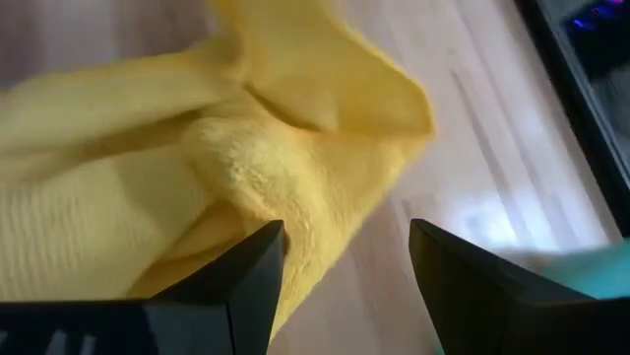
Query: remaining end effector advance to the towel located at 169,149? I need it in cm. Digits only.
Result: 3.7
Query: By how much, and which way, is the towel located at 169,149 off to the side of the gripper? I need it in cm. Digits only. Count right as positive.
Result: -7.6
